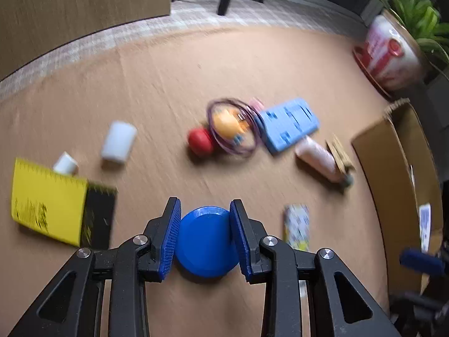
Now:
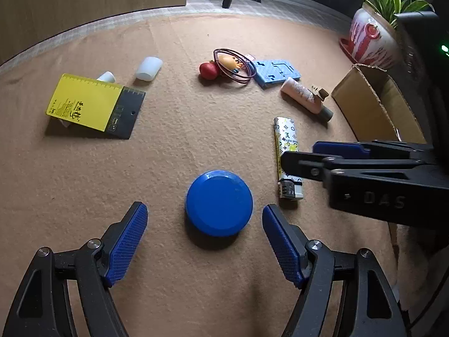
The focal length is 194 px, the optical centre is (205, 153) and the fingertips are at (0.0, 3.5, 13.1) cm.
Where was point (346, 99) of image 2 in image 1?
[368, 153]
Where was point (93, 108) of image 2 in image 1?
[59, 215]
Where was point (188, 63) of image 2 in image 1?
[171, 124]
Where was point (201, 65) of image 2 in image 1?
[189, 133]
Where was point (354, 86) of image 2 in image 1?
[381, 140]
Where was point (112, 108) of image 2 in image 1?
[81, 214]
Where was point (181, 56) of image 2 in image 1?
[162, 111]
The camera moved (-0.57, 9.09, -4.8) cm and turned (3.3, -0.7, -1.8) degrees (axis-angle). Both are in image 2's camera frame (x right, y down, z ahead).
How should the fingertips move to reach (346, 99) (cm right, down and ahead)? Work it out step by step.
Same point in image 1: (368, 153)
Lens distortion: too large to triangulate
Depth by eye ≈ 21.5 cm
Right of the camera ≈ 20.2 cm
Down from the camera ≈ -7.7 cm
From the fingertips = (right, down, depth) - fingertips = (20.2, -7.7, 21.5) - (0.0, 3.5, 13.1) = (20.2, -11.2, 8.4) cm
Between the fingers? no
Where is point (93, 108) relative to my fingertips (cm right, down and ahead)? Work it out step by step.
Same point in image 1: (59, 215)
Lens distortion: too large to triangulate
Depth by eye ≈ 15.6 cm
Right of the camera ≈ -10.4 cm
Down from the camera ≈ -4.2 cm
From the fingertips = (right, down, depth) - fingertips = (-10.4, -4.2, 15.6) - (0.0, 3.5, 13.1) = (-10.4, -7.7, 2.5) cm
Between the fingers? no
